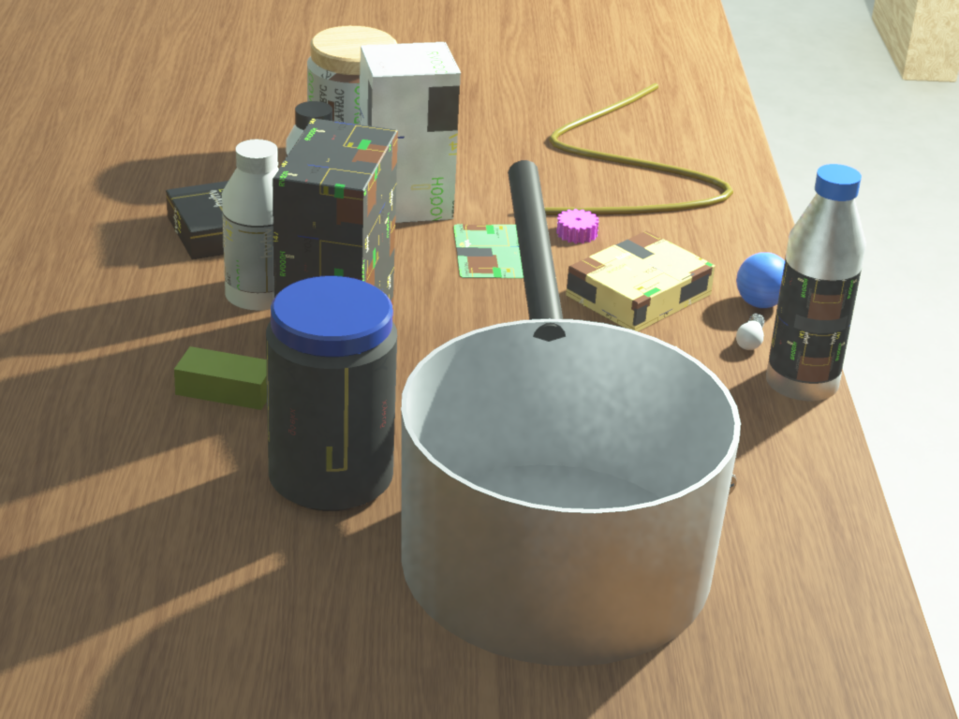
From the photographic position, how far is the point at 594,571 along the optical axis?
990 mm

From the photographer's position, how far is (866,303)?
10.099ft

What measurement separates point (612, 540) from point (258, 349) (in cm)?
40.8

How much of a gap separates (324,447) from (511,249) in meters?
0.382

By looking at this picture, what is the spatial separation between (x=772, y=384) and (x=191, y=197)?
0.491 metres

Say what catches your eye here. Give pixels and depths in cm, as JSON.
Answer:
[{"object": "block", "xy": [222, 377], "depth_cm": 122.5}]

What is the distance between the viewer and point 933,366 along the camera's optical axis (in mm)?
2918

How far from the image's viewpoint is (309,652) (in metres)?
1.030

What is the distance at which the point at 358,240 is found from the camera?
1.197 metres

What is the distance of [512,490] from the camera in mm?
1163

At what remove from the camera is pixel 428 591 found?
1052 millimetres

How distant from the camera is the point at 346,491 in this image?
112.7cm

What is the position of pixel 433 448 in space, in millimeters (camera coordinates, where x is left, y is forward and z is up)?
(29, 1128, -57)

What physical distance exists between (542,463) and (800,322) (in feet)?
0.701

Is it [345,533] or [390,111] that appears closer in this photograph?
[345,533]

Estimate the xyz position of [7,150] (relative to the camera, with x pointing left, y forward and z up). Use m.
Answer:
(0.409, 1.543, 0.182)

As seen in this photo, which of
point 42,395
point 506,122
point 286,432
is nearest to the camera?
point 286,432

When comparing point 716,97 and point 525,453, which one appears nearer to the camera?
point 525,453
